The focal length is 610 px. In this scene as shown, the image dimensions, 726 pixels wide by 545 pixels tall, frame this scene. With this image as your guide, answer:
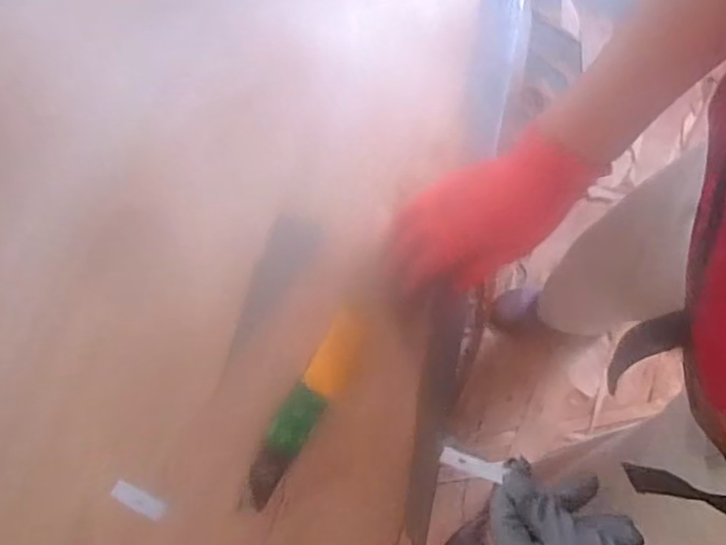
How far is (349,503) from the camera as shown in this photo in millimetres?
458

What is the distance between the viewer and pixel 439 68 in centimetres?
55.2

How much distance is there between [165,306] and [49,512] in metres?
0.167

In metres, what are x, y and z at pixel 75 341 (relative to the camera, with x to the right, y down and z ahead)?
(-0.227, 0.054, 0.483)

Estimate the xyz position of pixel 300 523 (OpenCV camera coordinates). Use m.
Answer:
(-0.046, 0.184, 0.450)

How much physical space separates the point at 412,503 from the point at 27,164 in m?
0.451

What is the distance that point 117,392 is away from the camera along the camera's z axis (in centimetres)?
46.0

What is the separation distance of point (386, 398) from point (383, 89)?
0.896ft

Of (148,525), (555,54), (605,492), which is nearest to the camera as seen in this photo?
(148,525)

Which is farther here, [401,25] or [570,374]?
[570,374]

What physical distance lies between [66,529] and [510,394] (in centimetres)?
91.4

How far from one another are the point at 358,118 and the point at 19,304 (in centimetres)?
32.5

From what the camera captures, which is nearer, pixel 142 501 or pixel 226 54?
pixel 142 501

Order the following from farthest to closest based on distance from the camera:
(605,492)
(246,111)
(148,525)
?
(605,492)
(246,111)
(148,525)

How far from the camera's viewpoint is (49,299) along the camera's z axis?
0.505 meters

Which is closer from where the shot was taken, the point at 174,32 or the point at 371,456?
the point at 371,456

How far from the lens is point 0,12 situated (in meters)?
0.603

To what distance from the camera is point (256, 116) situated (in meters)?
0.543

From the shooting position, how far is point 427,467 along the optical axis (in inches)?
18.66

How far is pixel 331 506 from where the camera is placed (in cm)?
45.6

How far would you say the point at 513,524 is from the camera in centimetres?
39.6

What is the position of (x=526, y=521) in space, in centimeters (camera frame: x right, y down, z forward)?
(10.6, 16.1, 39.7)

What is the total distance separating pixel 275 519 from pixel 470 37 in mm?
438
